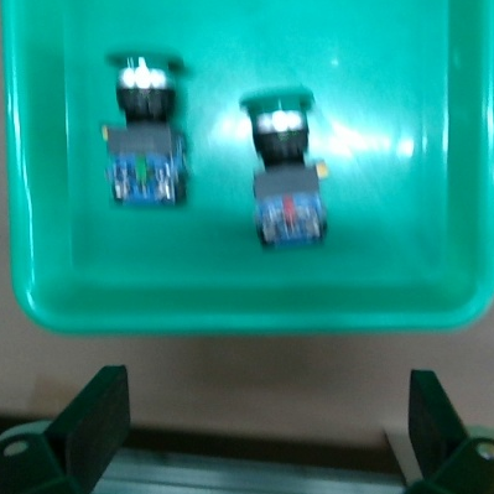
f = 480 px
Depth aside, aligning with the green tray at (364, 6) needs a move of 4.5 cm to the right and 15.8 cm up.
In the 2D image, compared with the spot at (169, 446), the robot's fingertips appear higher.
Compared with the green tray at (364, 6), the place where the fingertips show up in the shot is lower.
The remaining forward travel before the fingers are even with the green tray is 11.8 cm.
